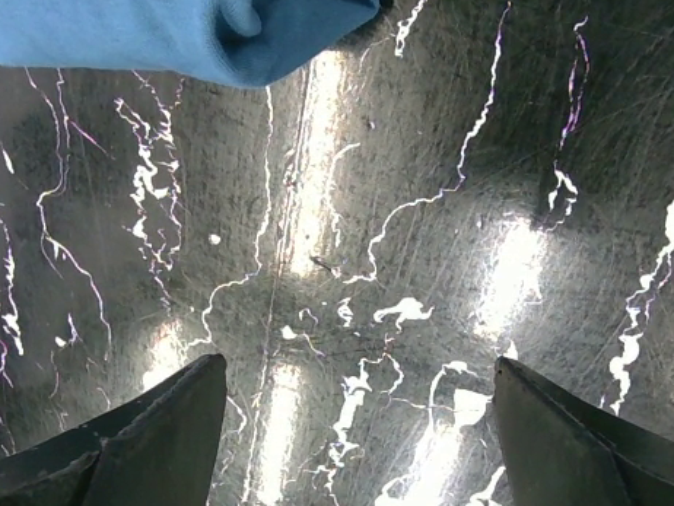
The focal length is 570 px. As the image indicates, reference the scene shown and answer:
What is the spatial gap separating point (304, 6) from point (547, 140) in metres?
0.080

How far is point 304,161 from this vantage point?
0.205m

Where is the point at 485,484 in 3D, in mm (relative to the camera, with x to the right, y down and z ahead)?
(64, 100, 237)

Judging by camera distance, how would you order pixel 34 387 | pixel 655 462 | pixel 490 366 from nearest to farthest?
pixel 655 462
pixel 490 366
pixel 34 387

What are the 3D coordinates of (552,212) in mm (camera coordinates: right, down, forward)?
(69, -13, 180)

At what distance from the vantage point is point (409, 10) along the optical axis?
0.565ft

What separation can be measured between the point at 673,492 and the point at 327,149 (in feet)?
0.518

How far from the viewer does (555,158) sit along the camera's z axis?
173mm

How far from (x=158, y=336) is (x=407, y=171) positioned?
14.9cm

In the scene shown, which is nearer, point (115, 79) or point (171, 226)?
point (115, 79)

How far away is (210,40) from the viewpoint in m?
0.137

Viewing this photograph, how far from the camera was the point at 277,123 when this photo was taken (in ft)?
0.665

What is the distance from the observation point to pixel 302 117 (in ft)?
0.650

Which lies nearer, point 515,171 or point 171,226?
point 515,171

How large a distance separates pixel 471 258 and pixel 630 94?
70 mm

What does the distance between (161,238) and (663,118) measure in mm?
188

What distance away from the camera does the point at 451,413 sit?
0.228 m

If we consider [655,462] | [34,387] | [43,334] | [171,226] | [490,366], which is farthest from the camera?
[34,387]

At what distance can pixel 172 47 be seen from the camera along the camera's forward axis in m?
0.146

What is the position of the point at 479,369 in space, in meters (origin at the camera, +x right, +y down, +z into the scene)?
(0.055, 0.045, 0.214)

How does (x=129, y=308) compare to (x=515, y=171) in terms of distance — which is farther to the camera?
(x=129, y=308)

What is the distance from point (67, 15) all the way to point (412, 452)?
203 millimetres

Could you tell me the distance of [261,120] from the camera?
204 mm
